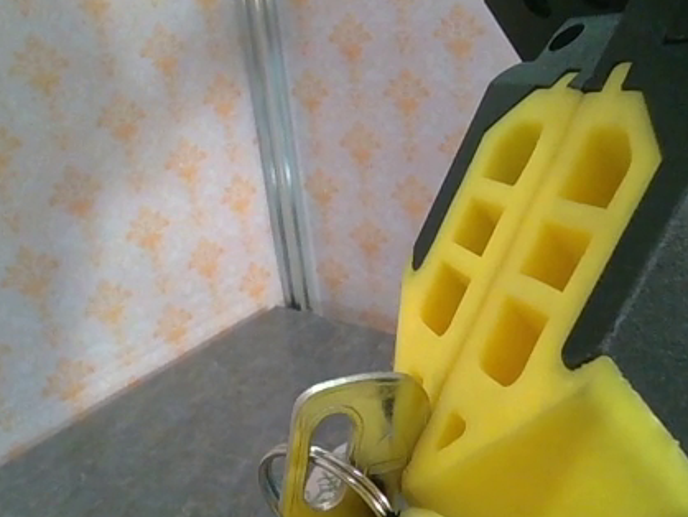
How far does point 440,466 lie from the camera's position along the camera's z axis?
8.7 centimetres

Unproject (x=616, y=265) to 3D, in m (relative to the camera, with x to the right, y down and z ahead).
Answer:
(0.031, 0.001, 0.071)

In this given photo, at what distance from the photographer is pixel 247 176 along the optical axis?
88.3cm

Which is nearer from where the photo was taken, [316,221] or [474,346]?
[474,346]

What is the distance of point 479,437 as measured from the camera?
82 mm

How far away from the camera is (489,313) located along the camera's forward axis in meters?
0.090

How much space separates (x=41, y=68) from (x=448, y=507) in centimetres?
67.7

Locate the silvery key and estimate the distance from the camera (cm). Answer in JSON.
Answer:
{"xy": [356, 425], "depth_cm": 9.1}

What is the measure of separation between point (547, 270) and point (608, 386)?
21 mm

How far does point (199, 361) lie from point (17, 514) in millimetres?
272

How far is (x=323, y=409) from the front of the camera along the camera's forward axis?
87 mm

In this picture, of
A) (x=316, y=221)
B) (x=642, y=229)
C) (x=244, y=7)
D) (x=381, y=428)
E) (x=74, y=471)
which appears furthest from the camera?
(x=316, y=221)

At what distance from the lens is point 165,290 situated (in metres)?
0.801

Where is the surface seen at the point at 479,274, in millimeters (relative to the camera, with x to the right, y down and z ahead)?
(21, 2, 97)

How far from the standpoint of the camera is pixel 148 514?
0.549 metres

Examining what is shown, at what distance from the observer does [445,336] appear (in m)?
0.098

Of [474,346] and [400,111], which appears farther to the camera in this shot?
[400,111]

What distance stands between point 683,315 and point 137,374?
2.518ft
